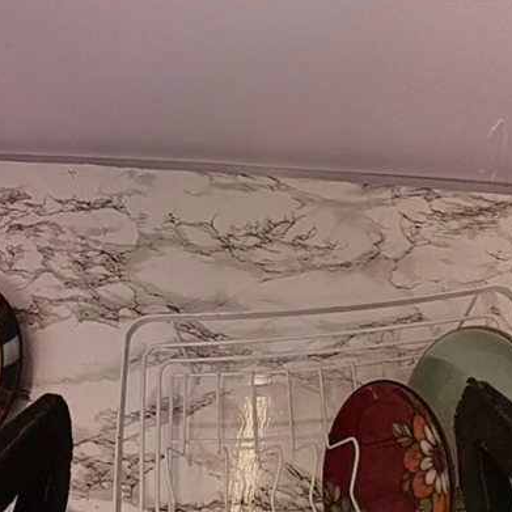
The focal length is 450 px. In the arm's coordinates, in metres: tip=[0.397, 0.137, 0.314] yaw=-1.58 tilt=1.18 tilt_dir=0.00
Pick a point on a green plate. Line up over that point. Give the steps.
Green plate: at (483, 354)
Where the gripper would land: (270, 497)
Error right in the picture ≈ 0.142 m
Error up in the picture ≈ 0.068 m
Picture right, in the arm's axes = (cos(yaw), sin(yaw)) = (cos(-1.58), sin(-1.58)) = (-0.009, -1.000)
Picture up, in the arm's axes = (-sin(yaw), cos(yaw)) = (1.000, -0.009)
Move = error right × picture right + error up × picture up = 0.142 × (-0.009, -1.000) + 0.068 × (1.000, -0.009) = (0.067, -0.143) m
Target = tip + move = (0.397, 0.137) + (0.067, -0.143) = (0.464, -0.006) m
Distance to move = √(0.067² + (-0.143)²) = 0.158 m
Lined up to begin with (within 0.02 m)? 0.158 ≥ 0.02, so no
